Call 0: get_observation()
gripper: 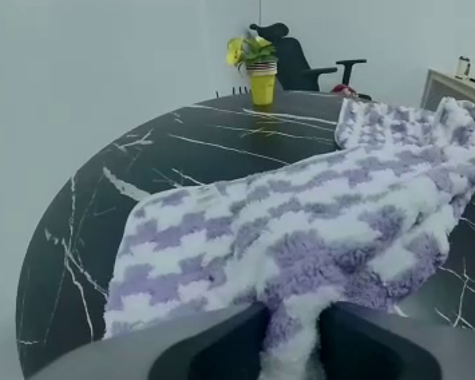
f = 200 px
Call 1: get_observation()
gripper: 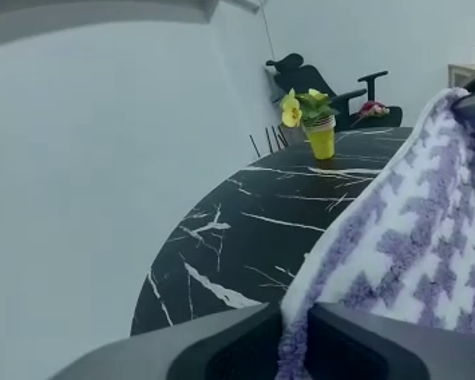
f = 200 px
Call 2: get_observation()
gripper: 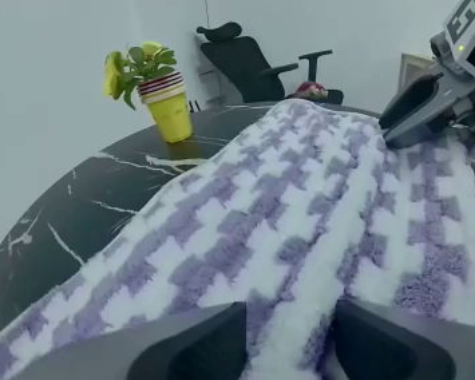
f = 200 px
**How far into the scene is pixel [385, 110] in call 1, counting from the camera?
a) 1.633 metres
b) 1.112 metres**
b

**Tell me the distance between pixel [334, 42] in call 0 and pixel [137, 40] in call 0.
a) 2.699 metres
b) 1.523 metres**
b

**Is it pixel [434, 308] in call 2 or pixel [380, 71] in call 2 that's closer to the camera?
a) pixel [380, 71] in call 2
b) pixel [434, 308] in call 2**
b

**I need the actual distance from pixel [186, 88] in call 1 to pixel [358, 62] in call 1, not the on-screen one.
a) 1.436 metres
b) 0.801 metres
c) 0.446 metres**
a

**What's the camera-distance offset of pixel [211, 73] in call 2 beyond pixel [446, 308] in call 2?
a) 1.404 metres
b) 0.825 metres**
a

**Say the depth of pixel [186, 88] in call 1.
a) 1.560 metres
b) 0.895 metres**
b

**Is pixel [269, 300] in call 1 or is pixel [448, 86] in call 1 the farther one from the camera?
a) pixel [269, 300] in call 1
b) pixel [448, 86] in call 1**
b

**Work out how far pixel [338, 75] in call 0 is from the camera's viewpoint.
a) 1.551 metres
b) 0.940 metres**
a

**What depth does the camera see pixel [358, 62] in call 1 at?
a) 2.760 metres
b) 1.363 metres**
b

